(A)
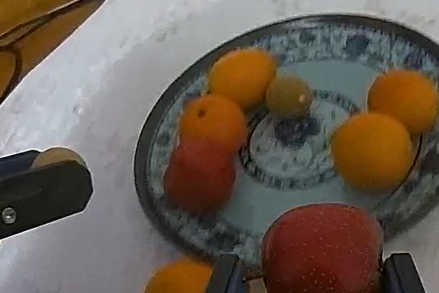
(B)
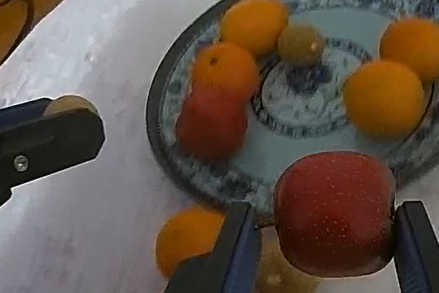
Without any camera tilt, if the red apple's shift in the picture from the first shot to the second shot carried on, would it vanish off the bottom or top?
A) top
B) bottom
A)

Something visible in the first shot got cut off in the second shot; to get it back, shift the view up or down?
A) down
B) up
B)

